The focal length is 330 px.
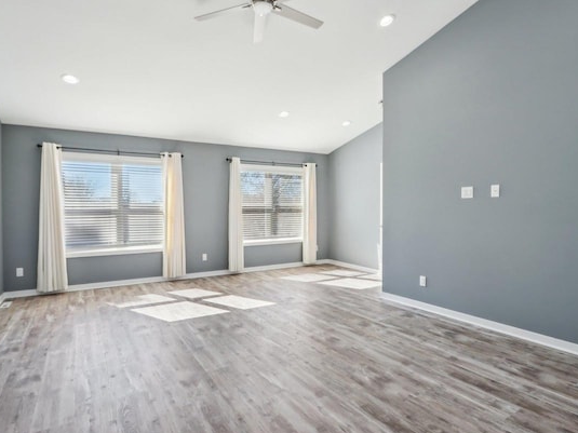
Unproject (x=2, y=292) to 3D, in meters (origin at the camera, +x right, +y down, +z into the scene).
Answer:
(-3.92, 1.03, 4.45)

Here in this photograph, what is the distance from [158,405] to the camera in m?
2.04

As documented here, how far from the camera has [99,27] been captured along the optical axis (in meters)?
3.00

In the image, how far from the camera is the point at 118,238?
5.32 meters

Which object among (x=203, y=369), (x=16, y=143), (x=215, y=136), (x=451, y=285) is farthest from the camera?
(x=215, y=136)

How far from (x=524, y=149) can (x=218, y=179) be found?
4.59m

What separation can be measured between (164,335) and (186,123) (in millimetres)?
3323

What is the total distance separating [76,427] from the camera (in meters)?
1.82

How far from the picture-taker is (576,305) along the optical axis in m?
2.85

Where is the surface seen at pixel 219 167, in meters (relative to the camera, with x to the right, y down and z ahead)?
(-1.29, -0.91, 6.13)

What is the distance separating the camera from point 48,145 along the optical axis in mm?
4608

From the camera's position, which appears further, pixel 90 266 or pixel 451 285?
pixel 90 266

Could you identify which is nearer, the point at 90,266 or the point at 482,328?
the point at 482,328

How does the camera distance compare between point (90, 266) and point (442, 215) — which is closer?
point (442, 215)

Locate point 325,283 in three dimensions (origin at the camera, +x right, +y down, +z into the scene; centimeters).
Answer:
(60, 109, 547)

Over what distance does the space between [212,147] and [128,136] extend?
55.7 inches

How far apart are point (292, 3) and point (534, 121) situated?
8.21ft

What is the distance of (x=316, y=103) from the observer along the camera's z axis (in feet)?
16.5

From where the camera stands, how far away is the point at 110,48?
328 centimetres

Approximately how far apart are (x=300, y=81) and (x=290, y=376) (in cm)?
355

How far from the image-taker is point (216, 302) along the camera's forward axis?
4.33m

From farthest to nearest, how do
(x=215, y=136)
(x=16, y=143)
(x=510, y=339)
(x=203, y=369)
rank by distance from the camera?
(x=215, y=136) > (x=16, y=143) > (x=510, y=339) > (x=203, y=369)

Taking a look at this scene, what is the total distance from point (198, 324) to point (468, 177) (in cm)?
328
